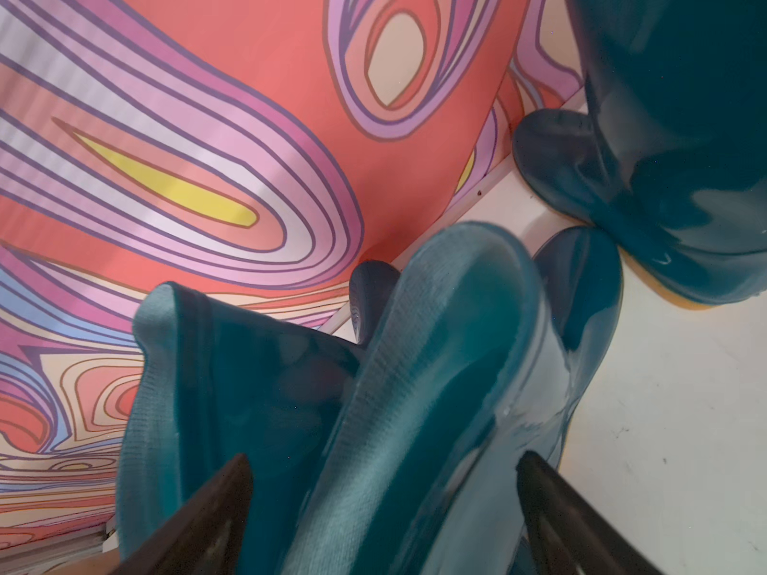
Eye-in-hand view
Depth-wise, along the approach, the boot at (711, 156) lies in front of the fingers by 9.0 cm.
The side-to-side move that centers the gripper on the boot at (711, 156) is 14.3 cm right.
